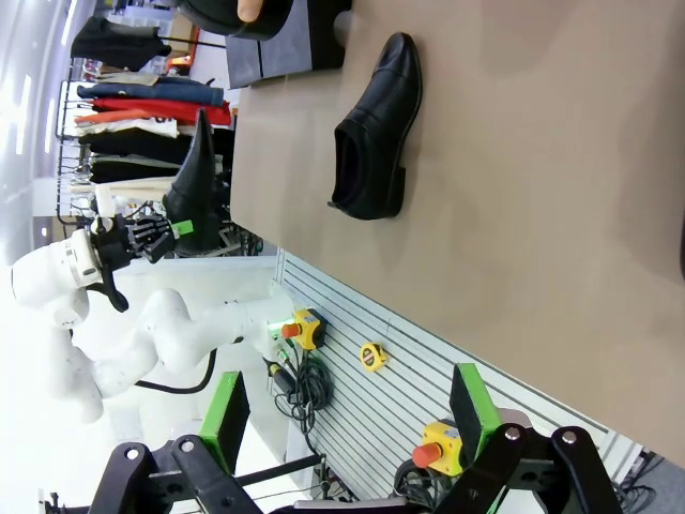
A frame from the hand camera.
Question: Find the distance between the clothes rack near x=140, y=119 and the camera. Roughly is fine.
Answer: It's roughly 63in from the lens.

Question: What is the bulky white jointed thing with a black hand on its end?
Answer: A robot arm

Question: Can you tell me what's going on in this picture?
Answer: A sideways view from a gripper shows a black dress shoe on a brown tabletop, with a white robot arm, cables and a rack of clothes nearby.

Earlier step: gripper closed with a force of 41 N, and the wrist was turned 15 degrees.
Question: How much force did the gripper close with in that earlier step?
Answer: The gripper closed with a force of 41 N.

Question: Does the point at x=40, y=454 appear closer to the camera than the slatted panel near x=428, y=354 in this picture?
Answer: No

Question: Do you think the point at x=620, y=27 or the yellow tape measure near x=371, y=357 is closer to the camera?
Answer: The point at x=620, y=27 is closer to the camera.

